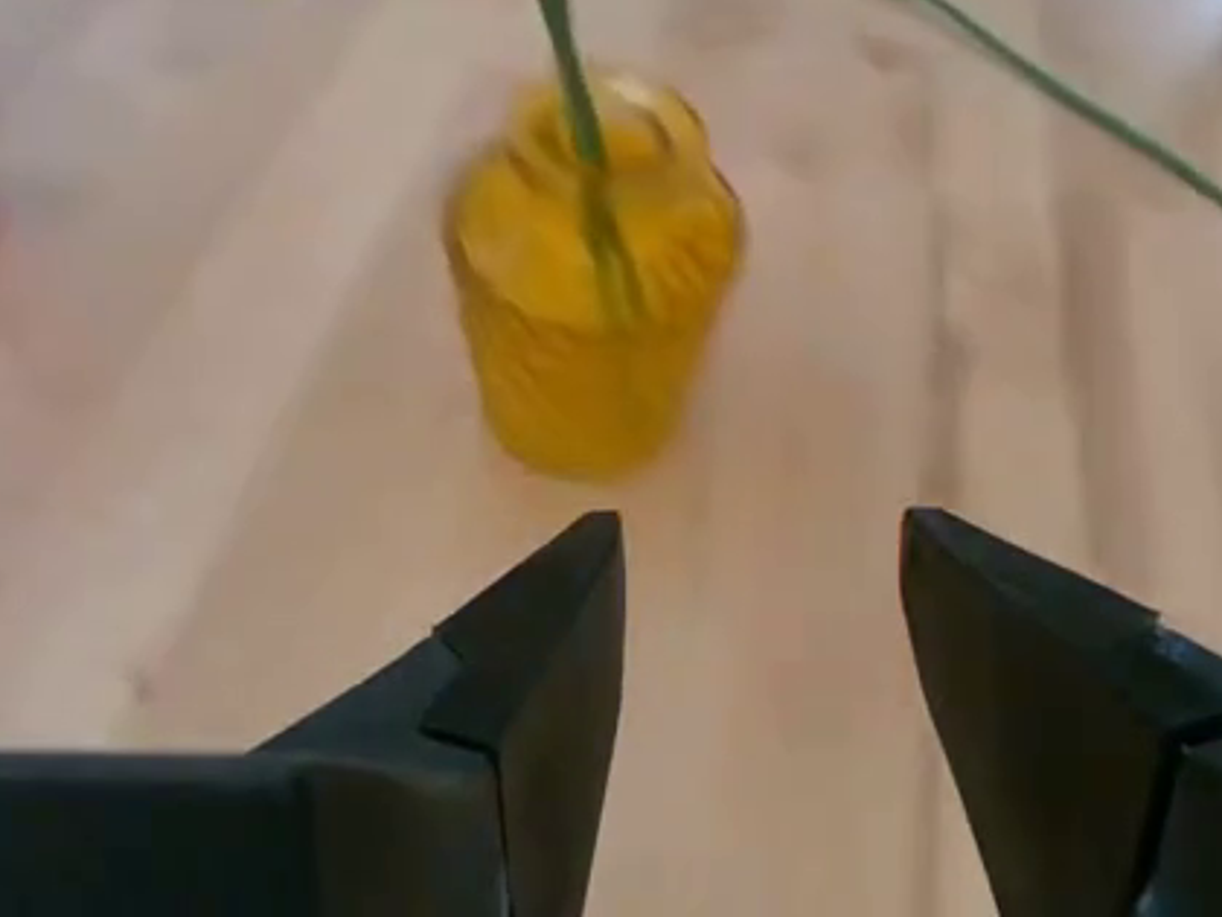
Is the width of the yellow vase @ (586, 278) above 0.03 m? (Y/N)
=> Y
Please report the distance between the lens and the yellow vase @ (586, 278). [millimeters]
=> 204 mm
